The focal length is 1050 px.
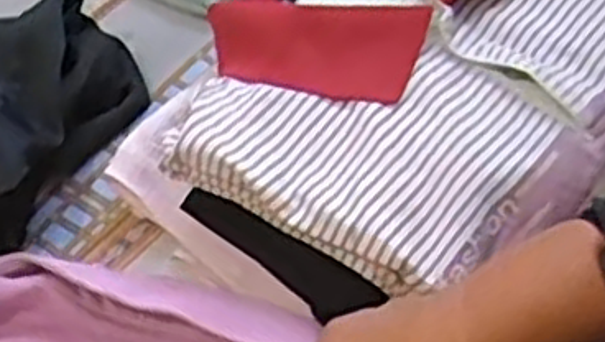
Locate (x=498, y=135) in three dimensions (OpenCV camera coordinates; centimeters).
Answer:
(10.4, -1.9, 55.3)

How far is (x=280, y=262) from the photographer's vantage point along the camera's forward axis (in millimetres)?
543

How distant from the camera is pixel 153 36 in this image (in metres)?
0.729

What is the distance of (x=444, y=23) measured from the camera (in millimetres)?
586

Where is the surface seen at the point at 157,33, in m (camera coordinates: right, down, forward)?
(-0.100, -0.095, 0.728)

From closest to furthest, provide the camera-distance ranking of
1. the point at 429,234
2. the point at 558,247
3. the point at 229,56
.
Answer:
the point at 558,247, the point at 429,234, the point at 229,56

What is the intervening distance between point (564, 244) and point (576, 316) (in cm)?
3.0

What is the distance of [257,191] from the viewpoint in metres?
0.531

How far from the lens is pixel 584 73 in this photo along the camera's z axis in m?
0.587

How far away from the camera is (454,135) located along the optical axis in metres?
0.553

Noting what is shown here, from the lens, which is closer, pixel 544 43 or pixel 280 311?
pixel 280 311

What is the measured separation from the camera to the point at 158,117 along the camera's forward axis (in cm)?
59.1

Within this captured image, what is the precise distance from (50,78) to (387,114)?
0.212 meters

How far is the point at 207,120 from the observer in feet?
1.793

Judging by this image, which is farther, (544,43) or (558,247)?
(544,43)

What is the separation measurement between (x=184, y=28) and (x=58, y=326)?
25.3cm

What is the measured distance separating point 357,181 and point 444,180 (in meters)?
0.045

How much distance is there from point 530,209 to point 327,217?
0.345 ft

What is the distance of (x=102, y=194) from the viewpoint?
2.018ft

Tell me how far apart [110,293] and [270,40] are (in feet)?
0.514

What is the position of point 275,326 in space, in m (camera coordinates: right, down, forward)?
(-0.013, 0.078, 0.524)

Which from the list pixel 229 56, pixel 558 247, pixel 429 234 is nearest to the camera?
pixel 558 247
